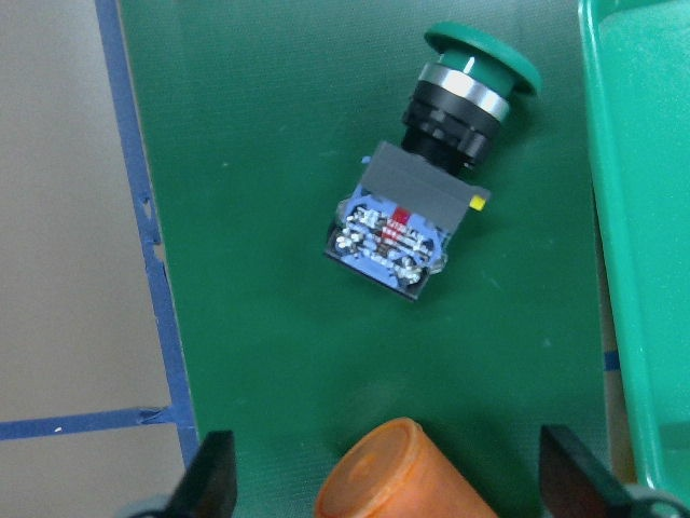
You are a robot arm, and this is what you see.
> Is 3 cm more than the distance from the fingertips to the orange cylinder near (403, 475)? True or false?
true
